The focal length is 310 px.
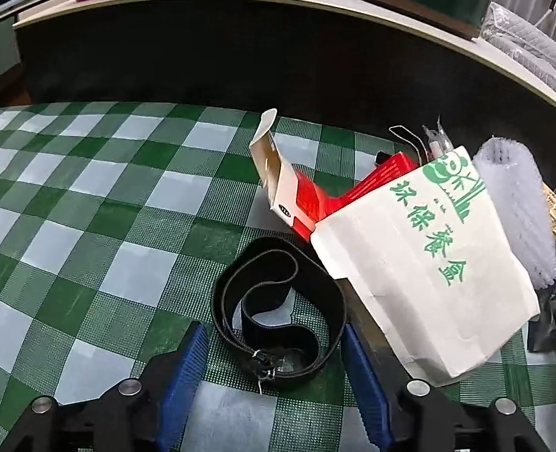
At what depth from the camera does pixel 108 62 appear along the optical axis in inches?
8.55

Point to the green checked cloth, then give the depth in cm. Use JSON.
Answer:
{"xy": [20, 248], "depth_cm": 13.5}

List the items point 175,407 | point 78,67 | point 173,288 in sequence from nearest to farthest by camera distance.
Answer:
point 175,407, point 173,288, point 78,67

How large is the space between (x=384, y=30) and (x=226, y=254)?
183mm

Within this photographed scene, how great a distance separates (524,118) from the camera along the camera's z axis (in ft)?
0.632

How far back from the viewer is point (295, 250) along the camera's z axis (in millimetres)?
128

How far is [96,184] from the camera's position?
173mm

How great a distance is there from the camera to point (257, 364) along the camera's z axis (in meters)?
0.103

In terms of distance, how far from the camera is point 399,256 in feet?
0.385

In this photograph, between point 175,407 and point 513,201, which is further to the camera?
point 513,201

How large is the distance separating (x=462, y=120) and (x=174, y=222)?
22.9cm

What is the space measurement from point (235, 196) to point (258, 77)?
10.7 centimetres

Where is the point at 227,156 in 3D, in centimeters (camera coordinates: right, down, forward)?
(-3.3, -4.6, 20.1)

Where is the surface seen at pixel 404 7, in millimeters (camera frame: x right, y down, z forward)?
(118, -207, 223)

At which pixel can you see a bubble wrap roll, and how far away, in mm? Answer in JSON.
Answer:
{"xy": [515, 201], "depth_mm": 137}

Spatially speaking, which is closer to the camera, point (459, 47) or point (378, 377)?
point (378, 377)

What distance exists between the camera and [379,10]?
21.0 centimetres

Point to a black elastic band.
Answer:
[223,309]

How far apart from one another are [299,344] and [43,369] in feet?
0.378

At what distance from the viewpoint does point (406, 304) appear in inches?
4.48
